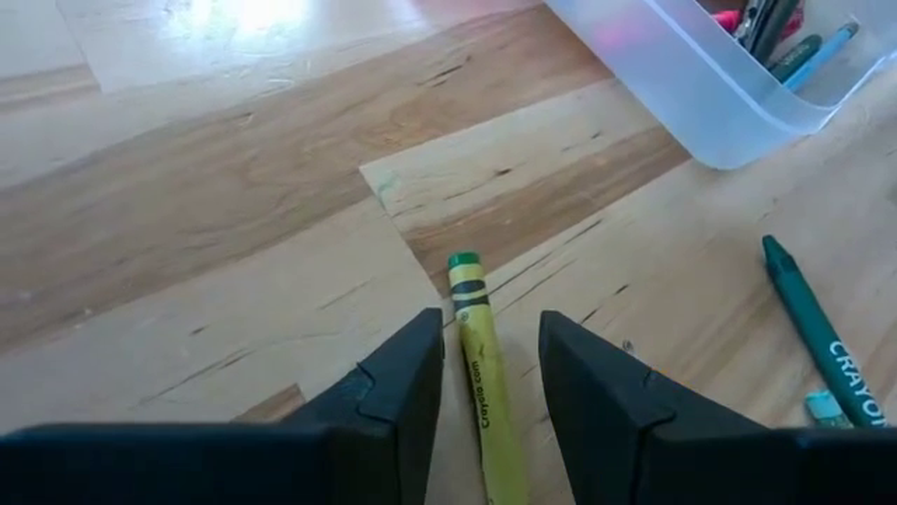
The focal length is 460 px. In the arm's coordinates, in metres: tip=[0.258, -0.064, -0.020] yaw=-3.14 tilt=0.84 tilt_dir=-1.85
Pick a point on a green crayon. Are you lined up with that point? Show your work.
Green crayon: pixel (806, 314)
Going straight down, the gripper lands at: (493, 336)
Gap right in the picture ≈ 0.090 m
Gap up in the picture ≈ 0.010 m
Picture right, in the arm's axes = (cos(yaw), sin(yaw)) = (cos(-3.14), sin(-3.14)) = (-1.000, -0.002)
Picture up, in the arm's axes = (-sin(yaw), cos(yaw)) = (0.002, -1.000)
Move = gap right · picture right + gap up · picture up = 0.090 · (-1.000, -0.002) + 0.010 · (0.002, -1.000) = (-0.090, -0.010) m
Target = tip + move = (0.258, -0.064) + (-0.090, -0.010) = (0.168, -0.074) m
Length of the move = √((-0.090)² + (-0.010)²) = 0.091 m
Lined up (within 0.02 m)? 0.091 ≥ 0.02, so no
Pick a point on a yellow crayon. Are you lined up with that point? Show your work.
Yellow crayon: pixel (480, 358)
Going straight down, the gripper lands at: (493, 336)
Gap right in the picture ≈ -0.006 m
Gap up in the picture ≈ -0.007 m
Picture right, in the arm's axes = (cos(yaw), sin(yaw)) = (cos(-3.14), sin(-3.14)) = (-1.000, -0.002)
Picture up, in the arm's axes = (-sin(yaw), cos(yaw)) = (0.002, -1.000)
Move = gap right · picture right + gap up · picture up = -0.006 · (-1.000, -0.002) + (-0.007) · (0.002, -1.000) = (0.006, 0.007) m
Target = tip + move = (0.258, -0.064) + (0.006, 0.007) = (0.264, -0.057) m
Length of the move = √(0.006² + 0.007²) = 0.009 m
Lined up (within 0.02 m)? 0.009 < 0.02, so yes
